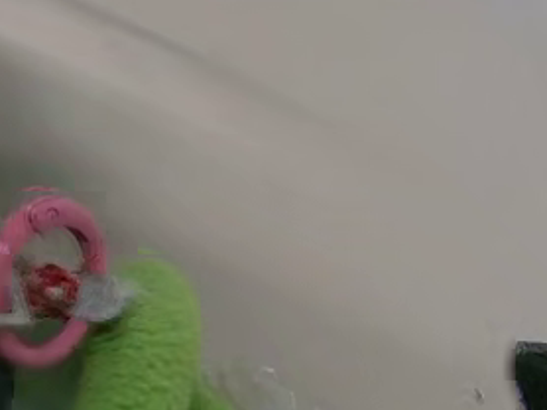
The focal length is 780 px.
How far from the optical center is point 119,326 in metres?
0.116

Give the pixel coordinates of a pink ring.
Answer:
(44, 274)

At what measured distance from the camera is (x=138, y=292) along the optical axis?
0.120m

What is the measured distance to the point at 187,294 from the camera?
0.130 meters

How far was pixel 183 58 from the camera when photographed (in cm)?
30.9

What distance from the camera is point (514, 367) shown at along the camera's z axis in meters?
0.107

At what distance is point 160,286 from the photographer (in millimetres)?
125

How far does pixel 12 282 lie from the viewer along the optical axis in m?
0.097
